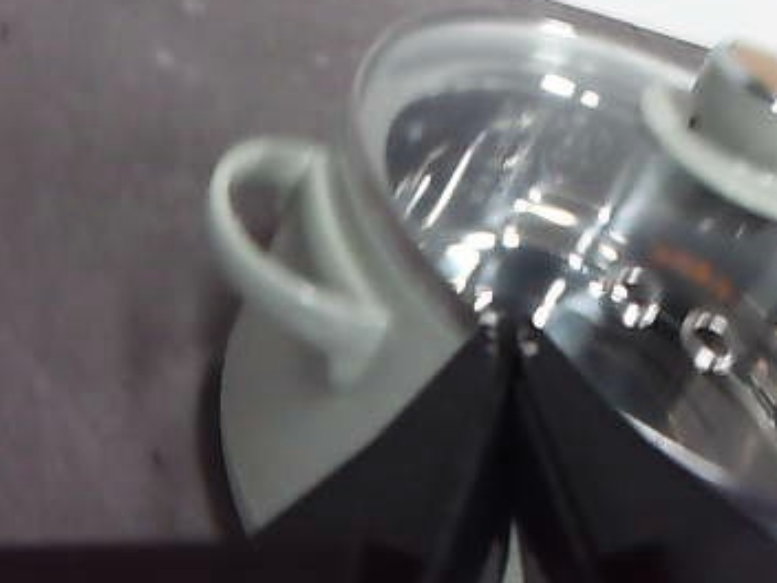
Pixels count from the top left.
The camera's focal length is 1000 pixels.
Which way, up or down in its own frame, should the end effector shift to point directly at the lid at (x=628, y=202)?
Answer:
down
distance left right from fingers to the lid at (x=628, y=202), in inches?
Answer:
right 2.0 inches
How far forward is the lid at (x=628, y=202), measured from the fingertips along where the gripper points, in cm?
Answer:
27.2 centimeters
